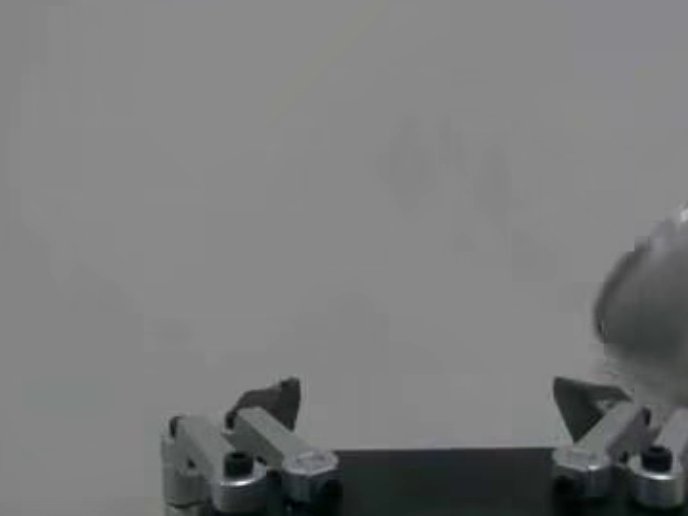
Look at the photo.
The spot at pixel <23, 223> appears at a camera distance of 635 mm.
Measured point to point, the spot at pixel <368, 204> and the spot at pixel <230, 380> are 223 mm apart.
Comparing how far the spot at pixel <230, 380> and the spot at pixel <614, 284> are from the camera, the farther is the spot at pixel <230, 380>.
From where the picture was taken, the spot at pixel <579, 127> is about 589 mm away.
